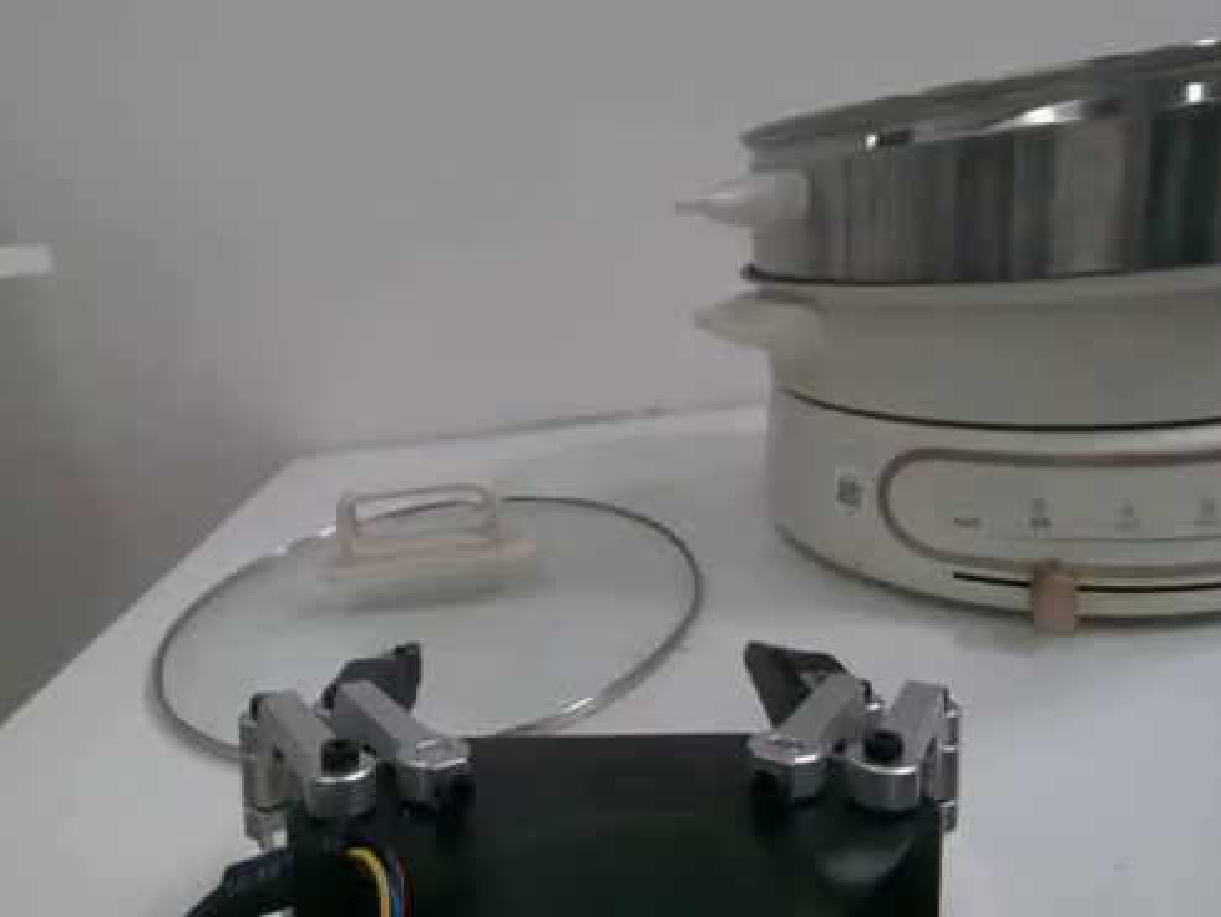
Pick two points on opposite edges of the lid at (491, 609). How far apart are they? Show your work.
Physical size: about 29.2 cm
Edges: (167, 636), (701, 593)
Size in the image = sqrt((701 - 167)^2 + (636 - 593)^2) = 536 px
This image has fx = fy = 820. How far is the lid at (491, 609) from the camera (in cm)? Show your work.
Distance from the camera = focal length * physical size / size in the image = 820 * 29.2 / 536 = 44.7 cm
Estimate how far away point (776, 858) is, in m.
0.14
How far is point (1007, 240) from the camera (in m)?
0.31
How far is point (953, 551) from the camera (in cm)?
35.5
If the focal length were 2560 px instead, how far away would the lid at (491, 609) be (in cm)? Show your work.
Distance from the camera = focal length * physical size / size in the image = 2560 * 29.2 / 536 = 139.5 cm
